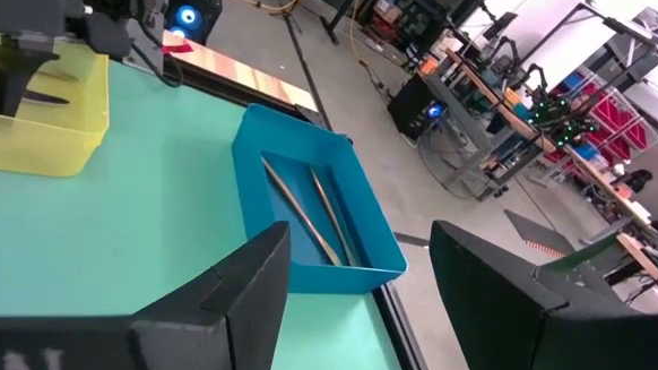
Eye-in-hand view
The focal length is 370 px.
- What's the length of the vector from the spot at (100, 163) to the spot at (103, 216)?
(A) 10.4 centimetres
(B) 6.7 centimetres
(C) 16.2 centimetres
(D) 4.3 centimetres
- B
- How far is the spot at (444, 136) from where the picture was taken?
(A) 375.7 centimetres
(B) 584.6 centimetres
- A
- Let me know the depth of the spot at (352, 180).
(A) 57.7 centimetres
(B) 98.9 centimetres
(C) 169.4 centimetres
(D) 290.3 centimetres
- A
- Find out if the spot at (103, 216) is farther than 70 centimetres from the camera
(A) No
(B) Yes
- A
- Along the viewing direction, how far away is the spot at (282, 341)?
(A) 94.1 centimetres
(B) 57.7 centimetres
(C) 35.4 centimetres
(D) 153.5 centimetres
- C
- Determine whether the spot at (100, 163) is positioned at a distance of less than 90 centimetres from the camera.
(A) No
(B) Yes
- B
